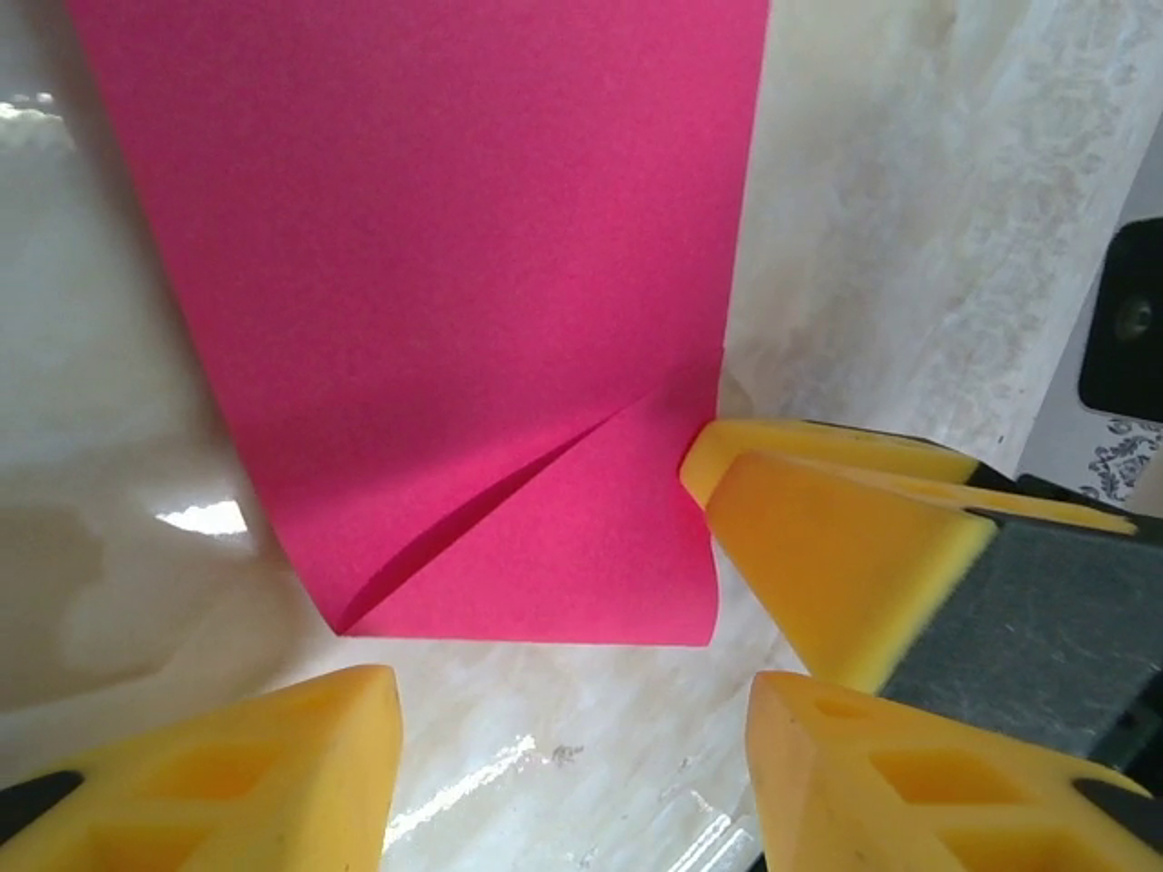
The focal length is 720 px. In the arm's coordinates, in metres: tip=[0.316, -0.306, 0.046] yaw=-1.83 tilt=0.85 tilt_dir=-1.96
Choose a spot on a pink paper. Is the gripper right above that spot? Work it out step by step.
Pink paper: pixel (446, 218)
Spot straight below the gripper: (438, 599)
Offset right in the image ~ 0.009 m
Offset up in the image ~ 0.056 m
Image right, in the arm's axes = (cos(yaw), sin(yaw)) = (cos(-1.83), sin(-1.83)) = (-0.256, -0.967)
Image up, in the arm's axes = (-sin(yaw), cos(yaw)) = (0.967, -0.256)
Move = offset right * image right + offset up * image up = 0.009 * (-0.256, -0.967) + 0.056 * (0.967, -0.256) = (0.052, -0.023) m
Target = tip + move = (0.316, -0.306) + (0.052, -0.023) = (0.368, -0.329) m
Distance to move = sqrt(0.052**2 + (-0.023)**2) = 0.057 m
Lined up (within 0.02 m)? 0.057 >= 0.02, so no
